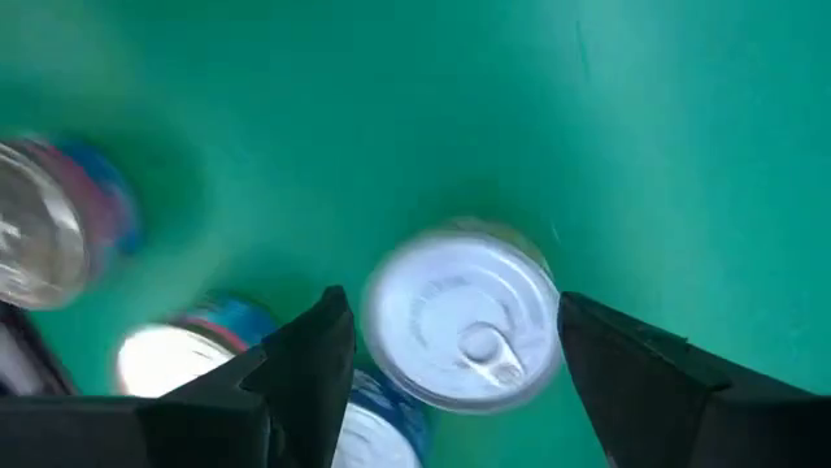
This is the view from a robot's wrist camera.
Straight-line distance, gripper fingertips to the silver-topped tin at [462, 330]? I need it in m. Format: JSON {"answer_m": 0.071}
